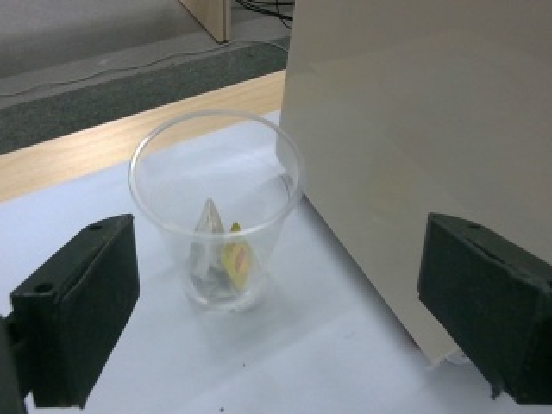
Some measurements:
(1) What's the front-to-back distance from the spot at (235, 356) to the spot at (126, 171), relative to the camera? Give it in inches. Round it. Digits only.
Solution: 3
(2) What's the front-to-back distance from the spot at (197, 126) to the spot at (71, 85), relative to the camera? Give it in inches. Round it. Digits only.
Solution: 47
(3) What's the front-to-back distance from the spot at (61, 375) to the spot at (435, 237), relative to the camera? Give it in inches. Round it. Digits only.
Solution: 1
